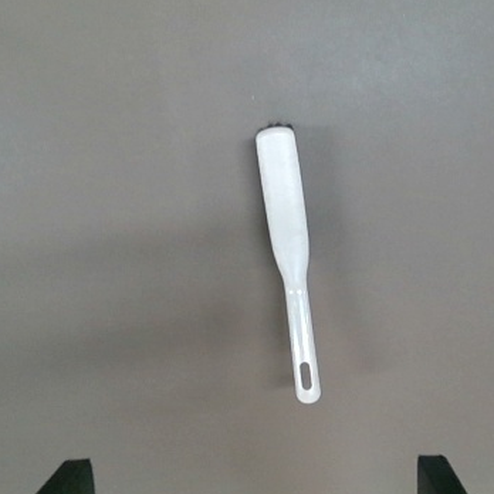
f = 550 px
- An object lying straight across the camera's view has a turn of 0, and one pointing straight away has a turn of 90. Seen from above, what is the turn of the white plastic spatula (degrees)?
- 81°
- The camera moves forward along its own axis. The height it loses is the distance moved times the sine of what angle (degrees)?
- 77°
